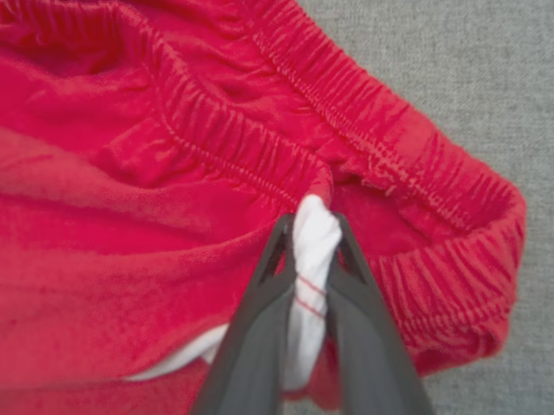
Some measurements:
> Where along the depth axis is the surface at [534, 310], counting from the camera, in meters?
about 0.094 m
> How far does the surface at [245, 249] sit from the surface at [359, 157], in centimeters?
about 3.8 cm
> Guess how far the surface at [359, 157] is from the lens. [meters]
about 0.102 m
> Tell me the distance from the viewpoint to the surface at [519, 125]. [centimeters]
about 10.5 cm
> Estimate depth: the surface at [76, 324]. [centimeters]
about 10.5 cm
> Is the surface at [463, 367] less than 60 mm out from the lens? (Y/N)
N
